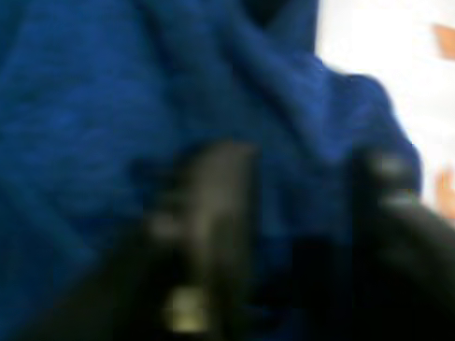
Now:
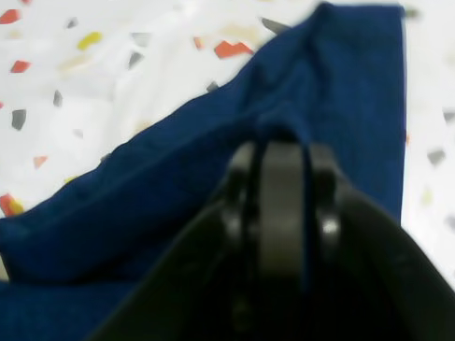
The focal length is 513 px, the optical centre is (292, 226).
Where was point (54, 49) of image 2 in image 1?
out of view
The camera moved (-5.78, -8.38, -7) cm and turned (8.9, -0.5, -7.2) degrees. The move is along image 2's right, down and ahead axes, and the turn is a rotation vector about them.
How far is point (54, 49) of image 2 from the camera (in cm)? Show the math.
Match in image 1: out of view, so can't triangulate
Depth ≈ 23.5 cm
